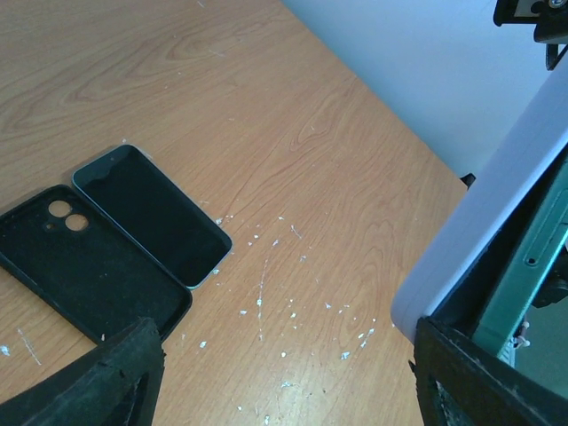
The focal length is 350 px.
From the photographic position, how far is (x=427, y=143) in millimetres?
750

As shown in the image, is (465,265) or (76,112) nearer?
(465,265)

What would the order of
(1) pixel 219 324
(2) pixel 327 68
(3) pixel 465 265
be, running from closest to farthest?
(3) pixel 465 265
(1) pixel 219 324
(2) pixel 327 68

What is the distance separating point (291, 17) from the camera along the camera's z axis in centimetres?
66.8

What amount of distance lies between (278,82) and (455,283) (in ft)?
1.640

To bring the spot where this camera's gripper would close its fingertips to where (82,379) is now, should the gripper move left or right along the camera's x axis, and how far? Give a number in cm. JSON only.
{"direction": "left", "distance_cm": 3.8}

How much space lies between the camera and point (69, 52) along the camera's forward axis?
1.192 feet

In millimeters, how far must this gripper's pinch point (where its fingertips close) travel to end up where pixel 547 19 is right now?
202

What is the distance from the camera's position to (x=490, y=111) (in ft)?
2.177

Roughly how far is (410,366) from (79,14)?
1.821 feet

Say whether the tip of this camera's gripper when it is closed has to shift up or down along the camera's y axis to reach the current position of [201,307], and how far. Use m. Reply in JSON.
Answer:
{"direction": "down", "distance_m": 0.049}

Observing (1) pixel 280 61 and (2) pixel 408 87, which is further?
(2) pixel 408 87

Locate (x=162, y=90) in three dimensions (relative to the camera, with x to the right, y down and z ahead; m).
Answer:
(-0.139, -0.145, 0.406)

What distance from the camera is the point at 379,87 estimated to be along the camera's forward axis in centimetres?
72.4

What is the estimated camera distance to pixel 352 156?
21.58 inches

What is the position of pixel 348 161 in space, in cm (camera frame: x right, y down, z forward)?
(10.3, -8.0, 53.4)

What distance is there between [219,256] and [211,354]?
0.287 feet

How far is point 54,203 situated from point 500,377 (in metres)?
0.319

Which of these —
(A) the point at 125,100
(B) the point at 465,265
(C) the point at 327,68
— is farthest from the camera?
(C) the point at 327,68

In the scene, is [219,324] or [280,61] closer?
[219,324]

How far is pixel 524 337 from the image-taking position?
1.784 ft

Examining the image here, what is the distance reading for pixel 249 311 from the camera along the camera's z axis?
0.332m

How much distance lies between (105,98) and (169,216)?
0.150 m

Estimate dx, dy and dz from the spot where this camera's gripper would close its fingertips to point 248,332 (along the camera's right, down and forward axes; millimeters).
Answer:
(-31, 75, 226)

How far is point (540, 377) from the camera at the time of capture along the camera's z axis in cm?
52.4

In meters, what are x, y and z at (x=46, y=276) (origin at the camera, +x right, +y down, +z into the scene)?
(-0.173, 0.046, 0.254)

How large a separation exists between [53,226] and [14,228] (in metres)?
0.025
